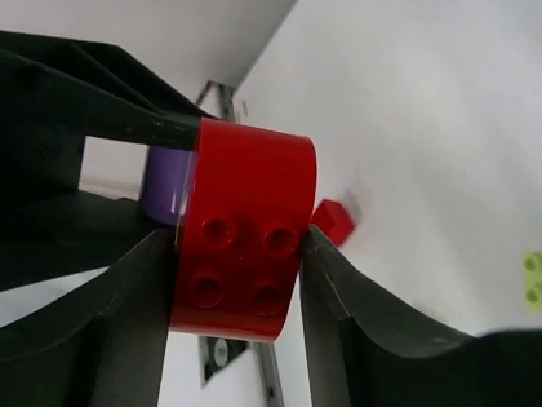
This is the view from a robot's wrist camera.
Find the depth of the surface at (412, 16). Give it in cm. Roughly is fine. ~42 centimetres.
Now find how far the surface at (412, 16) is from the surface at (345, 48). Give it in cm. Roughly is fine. ~9 centimetres.
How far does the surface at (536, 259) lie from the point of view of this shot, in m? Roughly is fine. ~0.27 metres.
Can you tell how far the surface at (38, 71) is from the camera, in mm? ~144 millimetres.
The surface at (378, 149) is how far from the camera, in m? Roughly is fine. ~0.42 metres.
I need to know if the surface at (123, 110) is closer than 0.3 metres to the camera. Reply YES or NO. YES.
